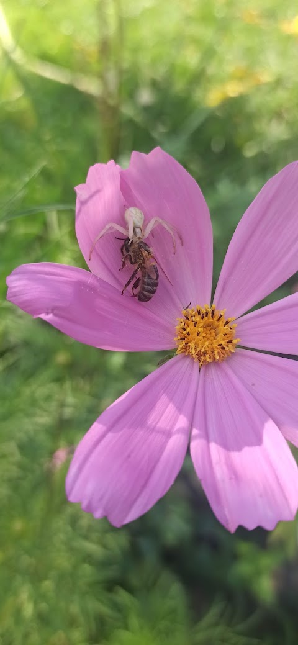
camera-to-veined petal seen at (136,445) distance = 14.6 cm
distance from camera to the white spider seen at (136,228) = 15.1 cm
length of the veined petal seen at (136,445) = 3.5 cm
